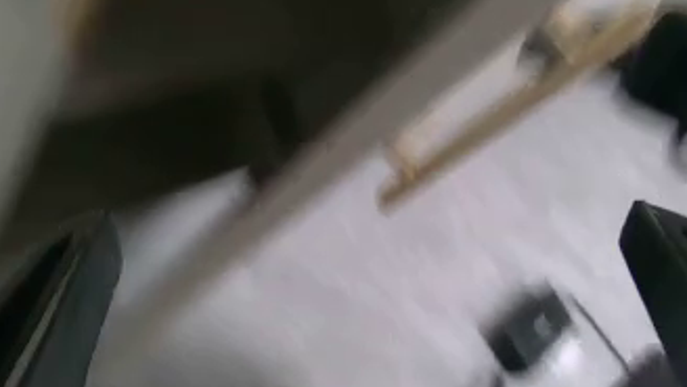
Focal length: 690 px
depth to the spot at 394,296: 107.1 centimeters
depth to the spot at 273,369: 87.5 centimeters
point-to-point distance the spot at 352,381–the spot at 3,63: 74.1 centimeters
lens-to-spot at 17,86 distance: 33.4 centimeters
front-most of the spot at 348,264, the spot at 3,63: the spot at 3,63
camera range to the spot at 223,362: 83.3 centimeters
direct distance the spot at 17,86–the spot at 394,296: 80.4 centimeters
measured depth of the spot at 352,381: 95.2 centimeters
